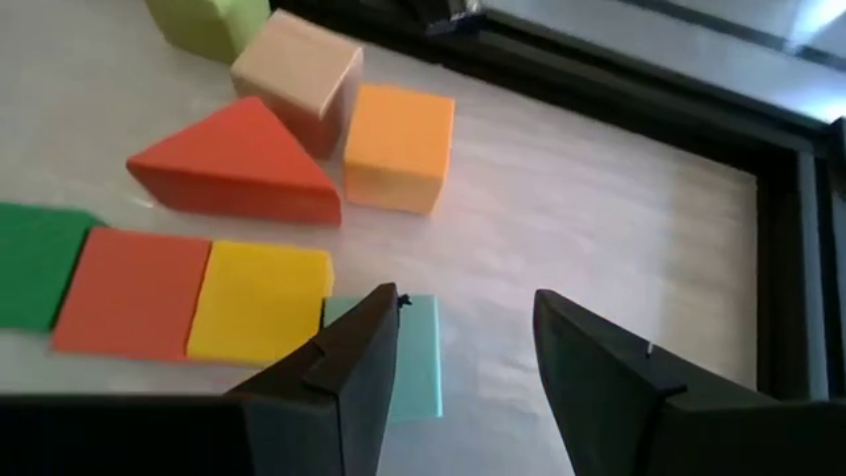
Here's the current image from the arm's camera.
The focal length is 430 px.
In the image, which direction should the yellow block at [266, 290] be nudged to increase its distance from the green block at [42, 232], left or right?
right
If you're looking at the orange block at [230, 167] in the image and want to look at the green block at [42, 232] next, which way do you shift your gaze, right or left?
left
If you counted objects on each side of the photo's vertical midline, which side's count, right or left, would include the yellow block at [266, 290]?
left
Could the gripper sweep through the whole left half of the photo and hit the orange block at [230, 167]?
yes
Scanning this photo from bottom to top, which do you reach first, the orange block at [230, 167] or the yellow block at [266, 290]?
the yellow block
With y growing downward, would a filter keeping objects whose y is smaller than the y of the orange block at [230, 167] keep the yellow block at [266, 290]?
no
